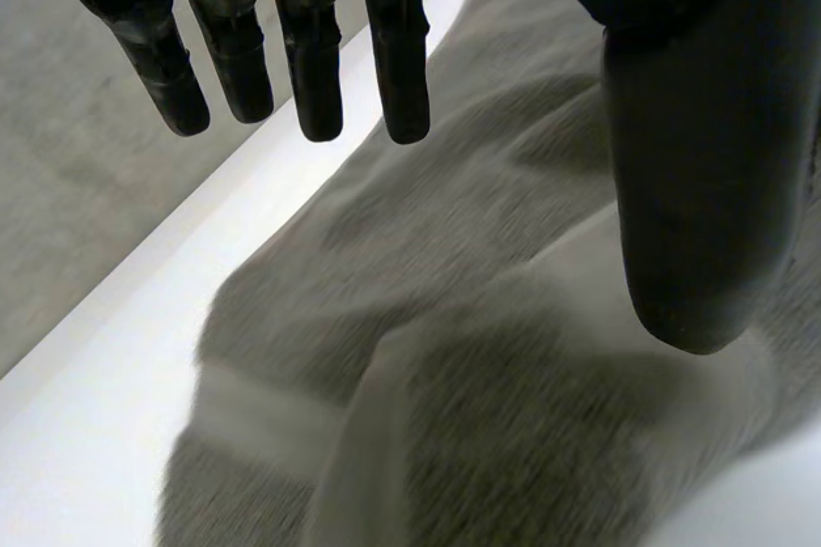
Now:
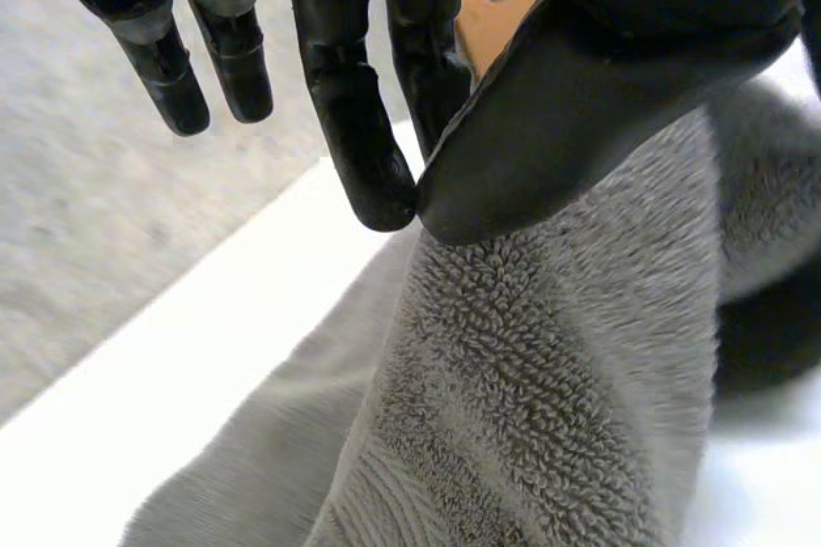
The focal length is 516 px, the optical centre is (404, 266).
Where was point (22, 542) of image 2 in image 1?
[130, 352]
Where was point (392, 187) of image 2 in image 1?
moved
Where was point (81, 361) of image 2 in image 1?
[150, 234]
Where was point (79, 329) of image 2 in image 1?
[143, 204]
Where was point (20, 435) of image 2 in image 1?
[108, 292]
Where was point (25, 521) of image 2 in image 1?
[128, 340]
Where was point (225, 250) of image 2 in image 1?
[269, 124]
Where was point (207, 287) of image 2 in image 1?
[257, 154]
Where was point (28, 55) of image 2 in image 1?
out of view
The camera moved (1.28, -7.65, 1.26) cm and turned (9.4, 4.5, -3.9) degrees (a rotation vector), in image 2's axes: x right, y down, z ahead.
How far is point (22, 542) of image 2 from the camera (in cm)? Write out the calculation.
In image 1: (130, 352)
Lens distortion: small
Without the rotation = (130, 352) rotated by (-9.4, -4.5, 3.9) degrees = (54, 426)
Disparity in y = 426 − 542 = -116 px
Pixels from centre = 426 − 266 = 160 px
Depth = (focal length × move down − pixels from centre × move ahead) / disparity = (516 × (-7.65) − 160 × 1.26) / (-116) = (-3947.4 − 201.6) / (-116) = -4149 / (-116) = 35.8 cm
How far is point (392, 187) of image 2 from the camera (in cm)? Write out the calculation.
In image 1: it moved, so can't triangulate
Depth by eye ≈ 12.7 cm
